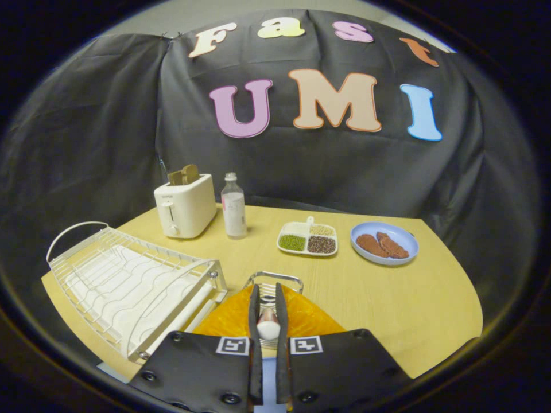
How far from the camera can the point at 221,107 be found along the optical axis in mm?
715

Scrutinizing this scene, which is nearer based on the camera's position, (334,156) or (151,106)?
(334,156)

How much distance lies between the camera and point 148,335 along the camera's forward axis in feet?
0.420

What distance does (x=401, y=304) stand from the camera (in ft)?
0.798

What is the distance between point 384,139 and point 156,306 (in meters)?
0.864

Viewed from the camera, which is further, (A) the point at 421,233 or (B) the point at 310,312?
(A) the point at 421,233

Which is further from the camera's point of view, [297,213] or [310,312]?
[297,213]

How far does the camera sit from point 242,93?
665 mm

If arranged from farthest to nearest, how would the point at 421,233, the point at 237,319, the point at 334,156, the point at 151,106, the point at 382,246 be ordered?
the point at 151,106 → the point at 334,156 → the point at 421,233 → the point at 382,246 → the point at 237,319

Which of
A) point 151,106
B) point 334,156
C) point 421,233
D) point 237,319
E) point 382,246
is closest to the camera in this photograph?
point 237,319

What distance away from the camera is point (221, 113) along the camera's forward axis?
72.5 cm

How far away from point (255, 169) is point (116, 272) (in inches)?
26.54

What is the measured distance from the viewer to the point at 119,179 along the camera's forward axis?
26.50 inches

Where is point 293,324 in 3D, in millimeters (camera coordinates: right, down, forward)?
(10, 72, 81)

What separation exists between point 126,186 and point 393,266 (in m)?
1.117

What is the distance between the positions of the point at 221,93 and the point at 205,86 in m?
0.122

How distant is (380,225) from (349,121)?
439 mm

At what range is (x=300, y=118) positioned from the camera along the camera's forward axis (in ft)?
2.123

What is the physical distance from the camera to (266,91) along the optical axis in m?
0.635

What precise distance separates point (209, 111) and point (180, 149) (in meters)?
0.278

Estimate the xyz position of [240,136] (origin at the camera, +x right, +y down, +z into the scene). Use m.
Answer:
(-0.149, -0.349, 0.748)

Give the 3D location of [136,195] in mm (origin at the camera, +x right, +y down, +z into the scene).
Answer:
(-719, -73, 785)

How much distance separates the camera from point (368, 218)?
57.9cm
